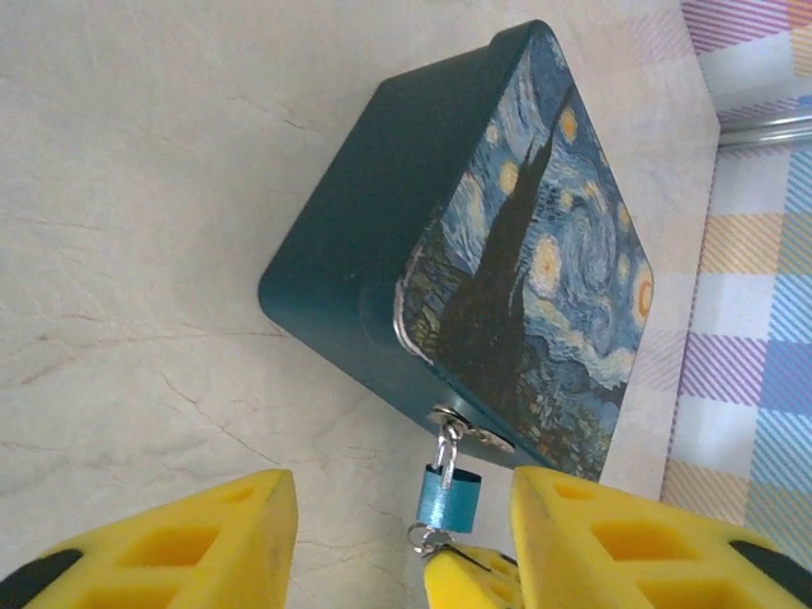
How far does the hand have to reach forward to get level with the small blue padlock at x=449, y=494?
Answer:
0.085 meters
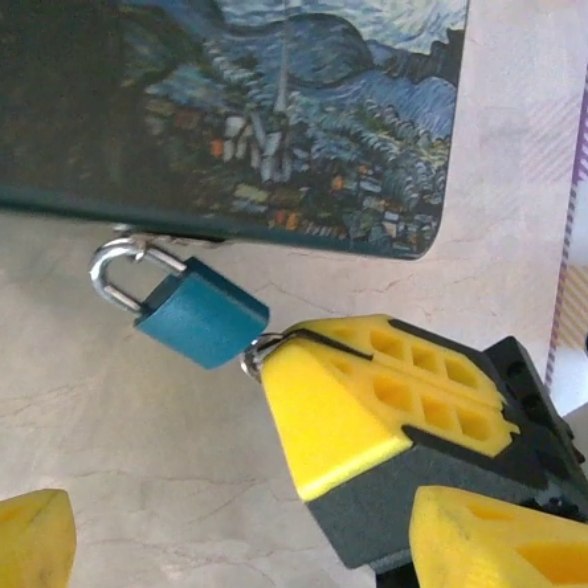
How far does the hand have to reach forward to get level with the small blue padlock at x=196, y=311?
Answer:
0.042 meters
